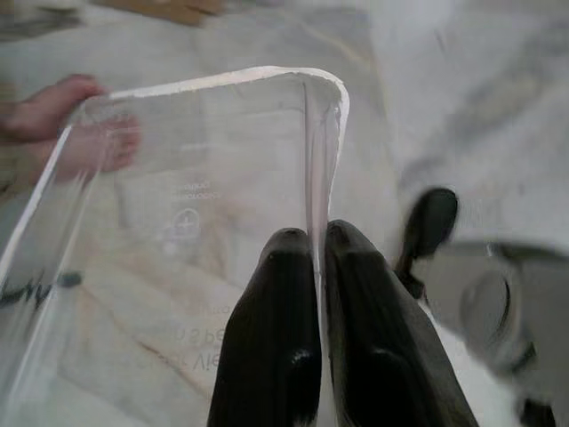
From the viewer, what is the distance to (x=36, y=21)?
0.849 metres

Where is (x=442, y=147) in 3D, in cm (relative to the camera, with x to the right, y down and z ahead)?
(26.5, -11.1, 61.6)

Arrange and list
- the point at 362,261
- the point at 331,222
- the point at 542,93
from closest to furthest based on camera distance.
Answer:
the point at 362,261, the point at 331,222, the point at 542,93

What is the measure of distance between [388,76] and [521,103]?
22.4 cm

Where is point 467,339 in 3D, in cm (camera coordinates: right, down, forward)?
(13.5, 9.5, 27.0)

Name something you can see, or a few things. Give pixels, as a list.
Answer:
- clear plastic container [178,204]

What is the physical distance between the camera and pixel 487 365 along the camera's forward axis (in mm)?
243

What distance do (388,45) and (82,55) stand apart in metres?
0.678

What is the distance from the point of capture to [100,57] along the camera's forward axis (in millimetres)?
809

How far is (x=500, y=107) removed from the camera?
0.604 metres

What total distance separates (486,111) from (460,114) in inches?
1.70

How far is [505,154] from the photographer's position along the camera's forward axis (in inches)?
23.64

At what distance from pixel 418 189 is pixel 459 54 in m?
0.244

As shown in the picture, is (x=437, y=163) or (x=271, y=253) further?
(x=437, y=163)

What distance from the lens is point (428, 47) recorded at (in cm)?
62.7

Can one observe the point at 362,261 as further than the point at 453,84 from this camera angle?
No

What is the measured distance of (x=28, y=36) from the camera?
2.791 ft

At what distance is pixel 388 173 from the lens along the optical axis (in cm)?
62.8
